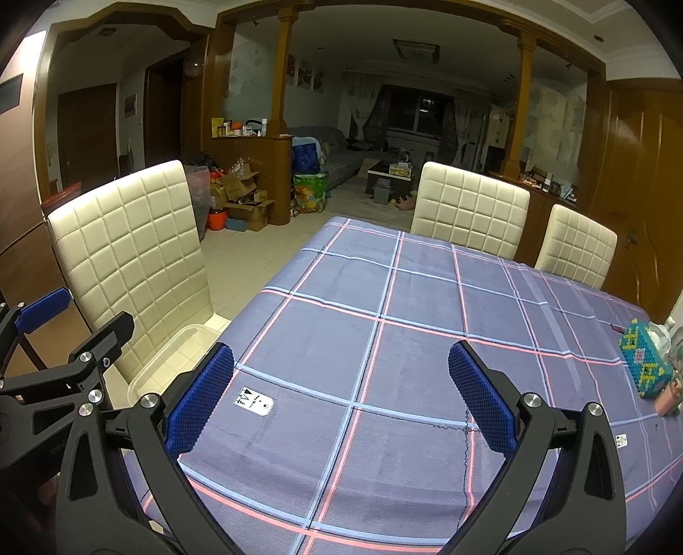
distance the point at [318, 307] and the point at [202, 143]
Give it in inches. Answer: Approximately 103 in
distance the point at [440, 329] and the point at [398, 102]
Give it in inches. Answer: Approximately 241 in
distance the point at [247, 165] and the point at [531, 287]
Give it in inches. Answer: Approximately 94 in
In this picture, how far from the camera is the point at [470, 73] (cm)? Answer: Approximately 320 cm
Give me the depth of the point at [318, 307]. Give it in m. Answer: Approximately 0.43 m
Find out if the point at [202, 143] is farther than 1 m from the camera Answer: Yes
